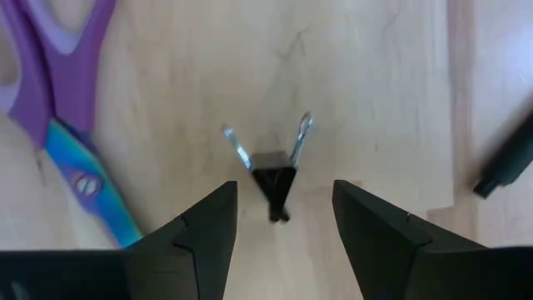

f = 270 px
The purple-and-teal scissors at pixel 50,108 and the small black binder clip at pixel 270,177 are 3.5 in apart.
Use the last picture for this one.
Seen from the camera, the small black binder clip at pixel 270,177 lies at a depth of 4.4 in.
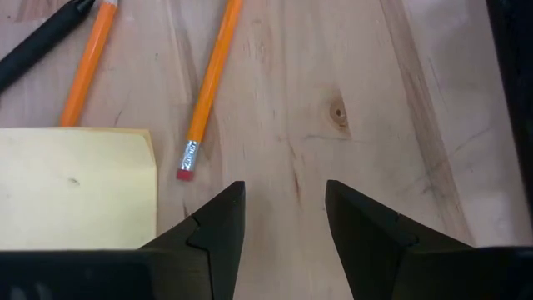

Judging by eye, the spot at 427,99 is 5.3 in from the camera.
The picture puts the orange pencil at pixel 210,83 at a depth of 5.4 in.
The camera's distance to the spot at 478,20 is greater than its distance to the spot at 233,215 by 2.5 in.
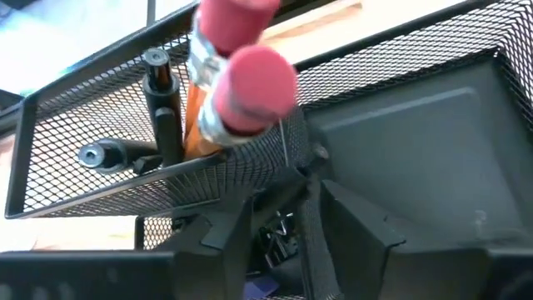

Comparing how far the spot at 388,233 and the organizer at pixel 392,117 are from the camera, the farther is the organizer at pixel 392,117.
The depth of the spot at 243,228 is 3.1 in.
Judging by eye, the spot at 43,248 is 9.9 in from the camera.
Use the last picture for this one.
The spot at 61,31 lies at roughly 83.7 in from the camera.
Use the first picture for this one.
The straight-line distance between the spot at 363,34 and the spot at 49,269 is 4.6 in.
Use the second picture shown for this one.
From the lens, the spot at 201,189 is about 5.2 in away.
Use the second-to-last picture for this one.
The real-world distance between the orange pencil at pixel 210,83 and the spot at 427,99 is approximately 4.3 in.
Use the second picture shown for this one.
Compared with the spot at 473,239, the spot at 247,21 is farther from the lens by 1.0 in.
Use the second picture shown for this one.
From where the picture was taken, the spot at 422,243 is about 2.4 in away.
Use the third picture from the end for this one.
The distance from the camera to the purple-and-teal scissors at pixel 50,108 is 4.1 in.
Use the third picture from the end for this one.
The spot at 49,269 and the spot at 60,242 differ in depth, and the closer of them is the spot at 49,269.
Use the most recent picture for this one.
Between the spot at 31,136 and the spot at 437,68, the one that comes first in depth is the spot at 31,136.
